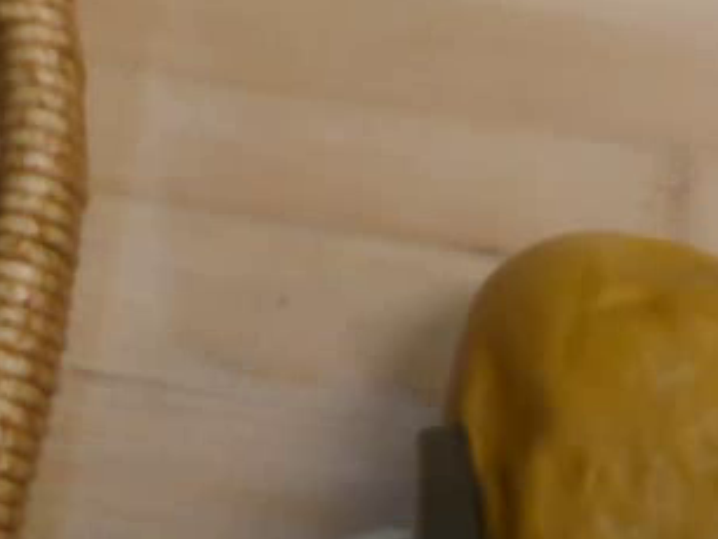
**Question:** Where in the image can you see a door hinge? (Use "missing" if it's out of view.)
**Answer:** missing

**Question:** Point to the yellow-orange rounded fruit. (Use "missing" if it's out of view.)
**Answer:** <657, 446>

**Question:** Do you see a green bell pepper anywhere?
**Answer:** nope

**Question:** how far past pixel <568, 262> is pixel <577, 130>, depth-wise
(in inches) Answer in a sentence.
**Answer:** The gap is 2.6 in.

